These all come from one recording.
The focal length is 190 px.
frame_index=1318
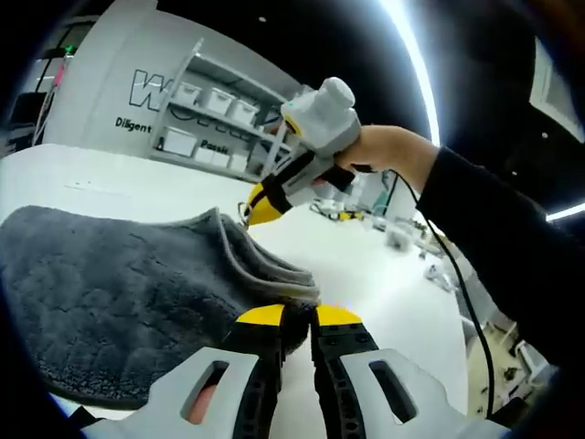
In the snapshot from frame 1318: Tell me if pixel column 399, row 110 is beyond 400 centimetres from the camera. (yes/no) no
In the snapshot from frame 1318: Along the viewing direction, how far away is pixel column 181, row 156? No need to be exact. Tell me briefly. It's roughly 177 centimetres from the lens.
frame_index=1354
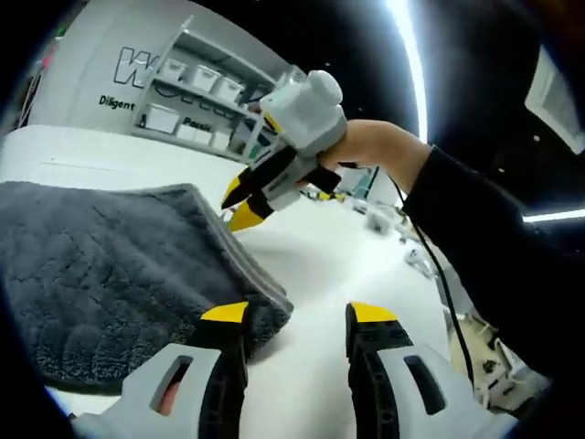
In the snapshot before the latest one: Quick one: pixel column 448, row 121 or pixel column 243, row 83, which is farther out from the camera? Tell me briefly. I'd go with pixel column 448, row 121.
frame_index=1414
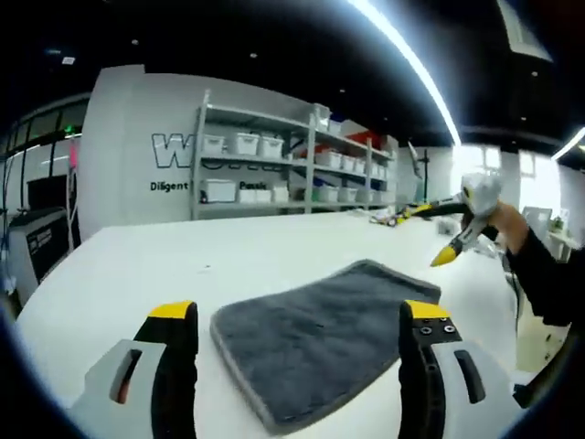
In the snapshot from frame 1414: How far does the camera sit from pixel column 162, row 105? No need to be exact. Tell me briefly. It's about 180 centimetres away.
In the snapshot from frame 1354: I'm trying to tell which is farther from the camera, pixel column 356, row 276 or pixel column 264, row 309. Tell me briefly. That would be pixel column 356, row 276.
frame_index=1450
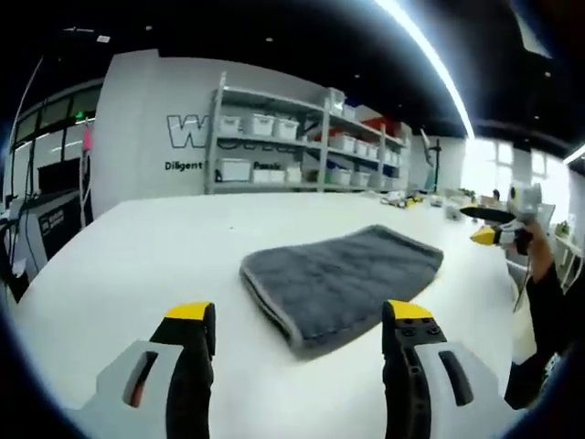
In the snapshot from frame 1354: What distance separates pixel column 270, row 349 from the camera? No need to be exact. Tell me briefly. Pixel column 270, row 349 sits about 11 centimetres away.
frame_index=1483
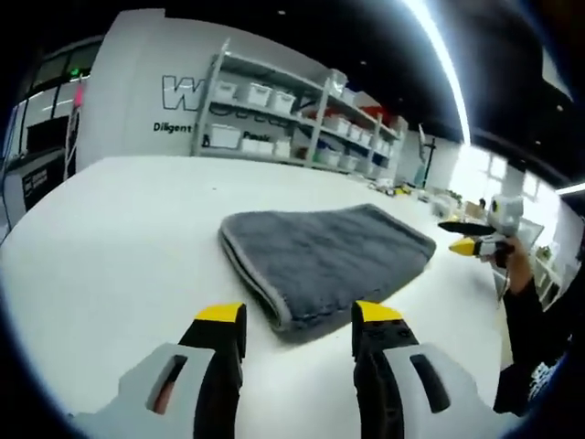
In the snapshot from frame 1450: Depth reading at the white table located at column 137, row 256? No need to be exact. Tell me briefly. Close to 26 centimetres.
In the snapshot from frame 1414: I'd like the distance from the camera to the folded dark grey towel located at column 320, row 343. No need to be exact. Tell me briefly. I'd estimate 19 centimetres.
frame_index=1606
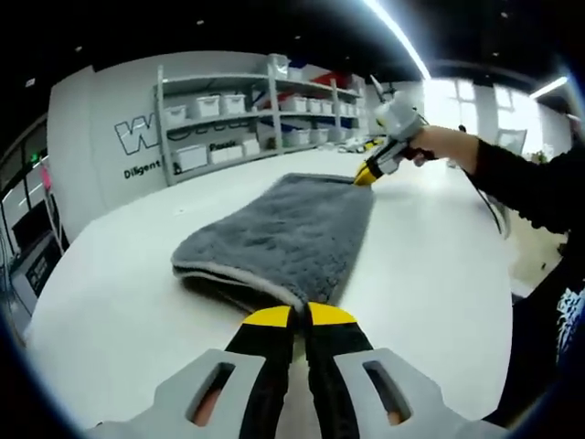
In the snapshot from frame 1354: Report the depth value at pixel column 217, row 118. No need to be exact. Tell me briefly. Somewhere near 232 centimetres.
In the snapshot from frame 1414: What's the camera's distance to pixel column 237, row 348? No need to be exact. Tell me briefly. Its depth is about 17 centimetres.
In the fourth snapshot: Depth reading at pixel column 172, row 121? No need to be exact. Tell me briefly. Its depth is about 198 centimetres.
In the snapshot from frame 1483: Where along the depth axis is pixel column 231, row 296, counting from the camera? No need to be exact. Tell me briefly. It's about 15 centimetres away.
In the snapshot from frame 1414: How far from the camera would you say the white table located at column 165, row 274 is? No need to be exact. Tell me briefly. Depth: 33 centimetres.
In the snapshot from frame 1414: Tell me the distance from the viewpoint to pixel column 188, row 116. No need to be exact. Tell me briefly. Looks like 204 centimetres.
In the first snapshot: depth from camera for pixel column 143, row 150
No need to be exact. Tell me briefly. The depth is 173 centimetres.
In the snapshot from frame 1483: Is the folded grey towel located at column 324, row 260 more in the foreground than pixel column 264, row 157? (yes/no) yes
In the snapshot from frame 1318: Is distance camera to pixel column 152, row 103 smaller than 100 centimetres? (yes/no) no
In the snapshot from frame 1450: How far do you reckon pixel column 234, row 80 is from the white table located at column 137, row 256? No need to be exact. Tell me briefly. Best guess: 293 centimetres.
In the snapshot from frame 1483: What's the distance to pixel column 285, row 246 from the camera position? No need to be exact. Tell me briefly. Estimated at 21 centimetres.
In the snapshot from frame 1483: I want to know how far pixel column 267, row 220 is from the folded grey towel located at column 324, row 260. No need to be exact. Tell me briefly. It's about 10 centimetres.
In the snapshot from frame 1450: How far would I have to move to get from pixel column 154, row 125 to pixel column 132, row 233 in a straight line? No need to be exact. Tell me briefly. About 251 centimetres apart.
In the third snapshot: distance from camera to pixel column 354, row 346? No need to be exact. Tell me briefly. Looks like 18 centimetres.
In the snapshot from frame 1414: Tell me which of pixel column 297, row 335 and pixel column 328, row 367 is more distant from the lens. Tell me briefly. Pixel column 297, row 335, by depth.
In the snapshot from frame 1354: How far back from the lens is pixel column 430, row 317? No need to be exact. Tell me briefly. Estimated at 25 centimetres.
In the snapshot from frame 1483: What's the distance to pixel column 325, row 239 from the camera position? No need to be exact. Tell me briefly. Pixel column 325, row 239 sits about 25 centimetres away.
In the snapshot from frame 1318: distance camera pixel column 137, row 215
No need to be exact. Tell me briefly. It's 23 centimetres away.
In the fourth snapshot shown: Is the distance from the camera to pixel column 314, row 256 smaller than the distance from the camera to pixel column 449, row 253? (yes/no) yes
